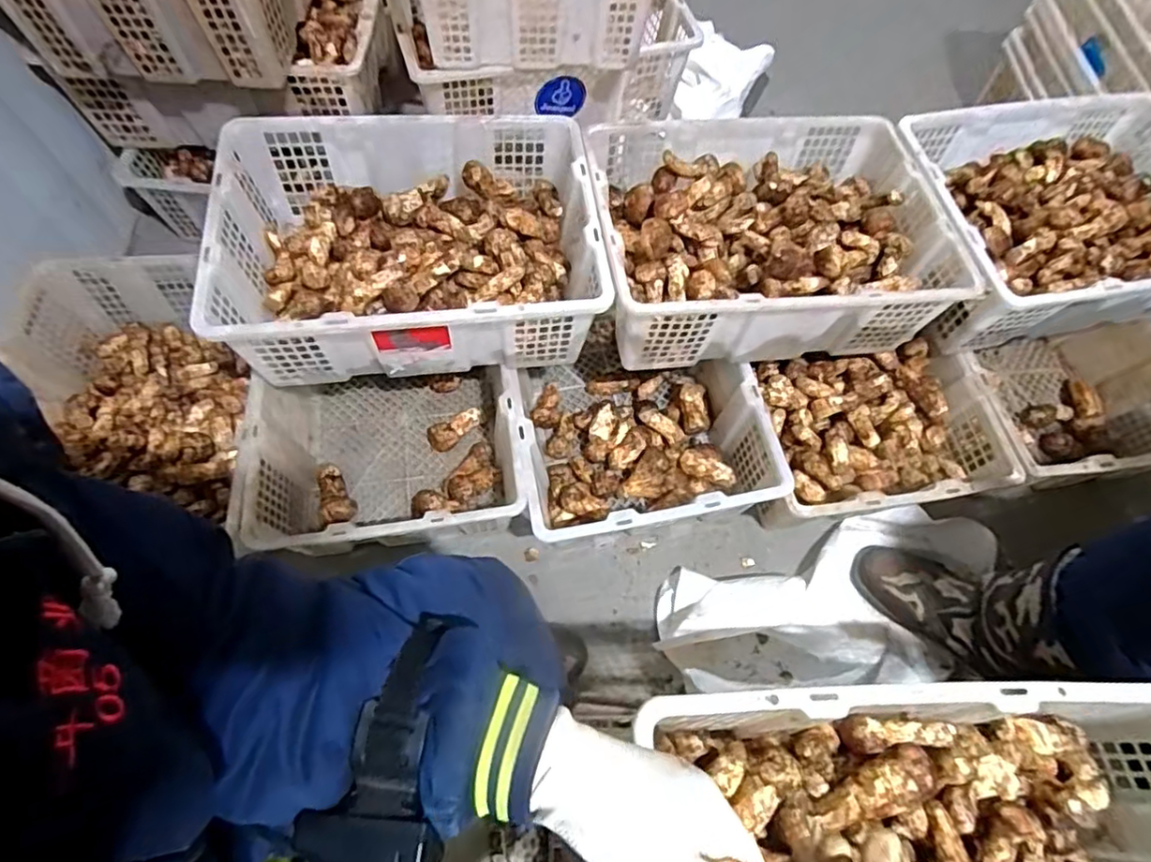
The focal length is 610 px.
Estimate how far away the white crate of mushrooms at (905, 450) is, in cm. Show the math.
Edges: (756, 514), (1023, 470)
Real span ~ 42.6 cm
Span in the image = sqrt((1023 - 756)**2 + (514 - 470)**2) = 271 px
Depth = focal length * real span / span in the image = 610 * 42.6 / 271 = 95.9 cm
